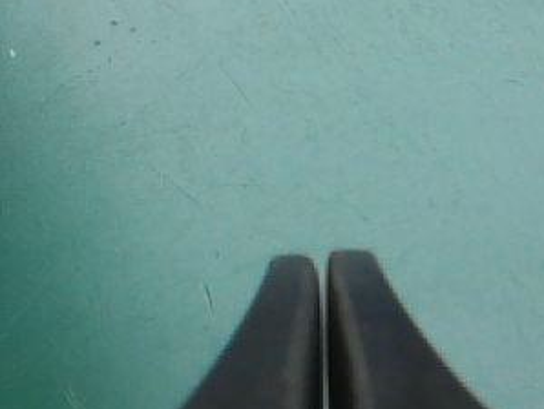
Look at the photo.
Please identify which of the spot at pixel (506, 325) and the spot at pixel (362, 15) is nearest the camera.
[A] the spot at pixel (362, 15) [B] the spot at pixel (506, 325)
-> [B]
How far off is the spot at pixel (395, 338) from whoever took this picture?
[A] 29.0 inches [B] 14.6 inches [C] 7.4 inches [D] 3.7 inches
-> [D]
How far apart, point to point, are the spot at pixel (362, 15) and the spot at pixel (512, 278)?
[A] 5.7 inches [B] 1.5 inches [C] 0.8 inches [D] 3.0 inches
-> [A]
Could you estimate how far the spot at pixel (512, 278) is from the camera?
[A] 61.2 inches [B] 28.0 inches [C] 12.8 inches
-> [C]
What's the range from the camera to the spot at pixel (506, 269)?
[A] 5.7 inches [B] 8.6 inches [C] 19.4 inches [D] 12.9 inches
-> [D]
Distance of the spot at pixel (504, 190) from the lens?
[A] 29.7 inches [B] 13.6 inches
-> [B]
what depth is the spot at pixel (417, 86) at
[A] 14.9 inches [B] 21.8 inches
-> [A]
